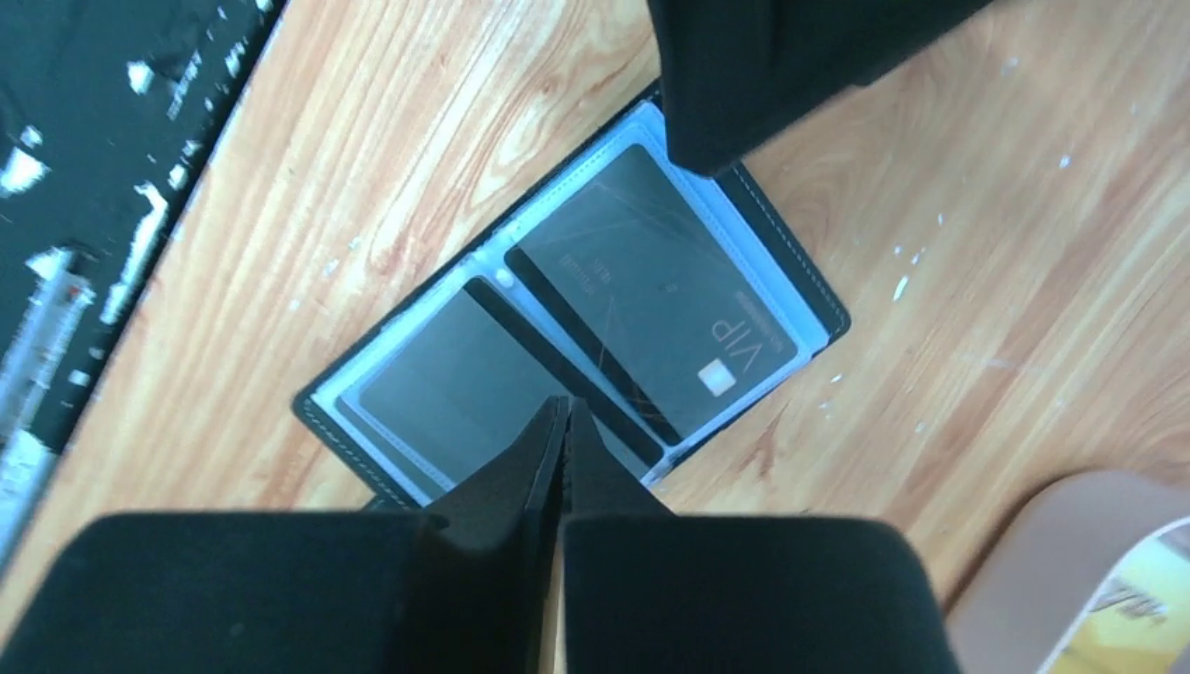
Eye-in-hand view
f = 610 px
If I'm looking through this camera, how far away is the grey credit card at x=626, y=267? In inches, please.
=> I'd estimate 7.3 inches.
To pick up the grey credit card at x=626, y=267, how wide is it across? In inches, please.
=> Around 2.1 inches, I'd say.
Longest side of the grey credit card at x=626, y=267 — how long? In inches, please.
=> Estimated 3.3 inches.
